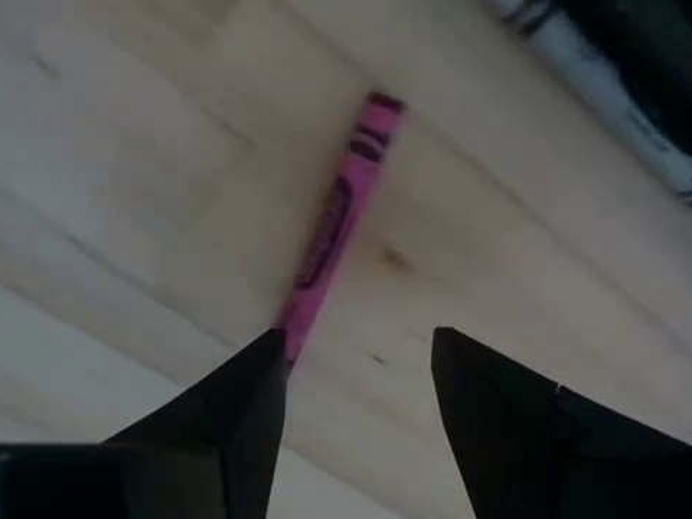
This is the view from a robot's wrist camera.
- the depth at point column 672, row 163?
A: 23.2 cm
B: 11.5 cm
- B
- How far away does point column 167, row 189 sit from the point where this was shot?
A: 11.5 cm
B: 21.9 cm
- A
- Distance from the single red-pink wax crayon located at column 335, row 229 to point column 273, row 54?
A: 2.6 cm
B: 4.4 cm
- B
